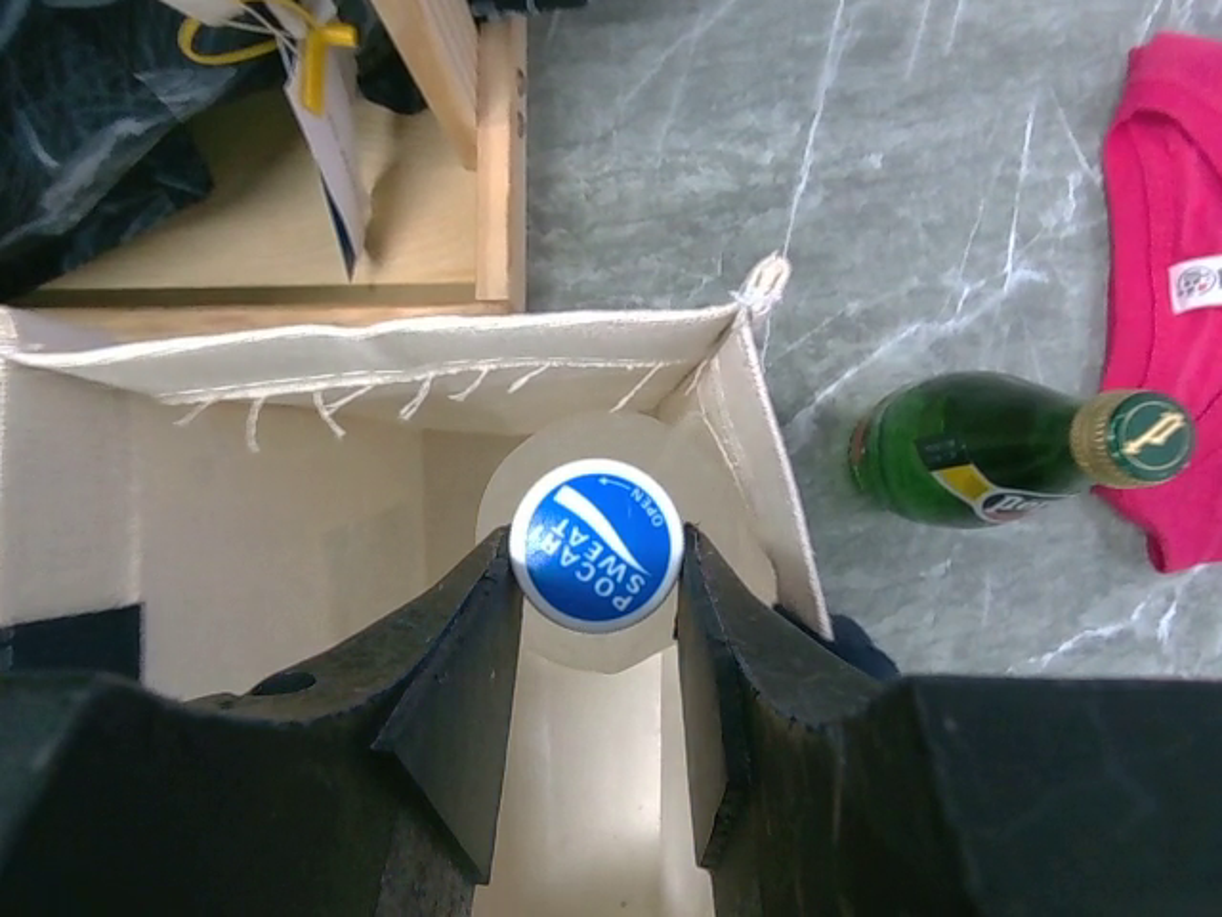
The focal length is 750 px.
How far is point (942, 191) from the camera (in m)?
0.40
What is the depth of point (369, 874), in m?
0.07
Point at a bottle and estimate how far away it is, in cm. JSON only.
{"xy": [969, 449], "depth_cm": 27.2}
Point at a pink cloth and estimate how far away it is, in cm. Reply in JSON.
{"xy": [1165, 138], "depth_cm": 37.6}
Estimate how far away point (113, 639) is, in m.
0.15
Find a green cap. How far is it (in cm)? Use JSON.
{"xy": [1135, 438], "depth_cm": 20.5}
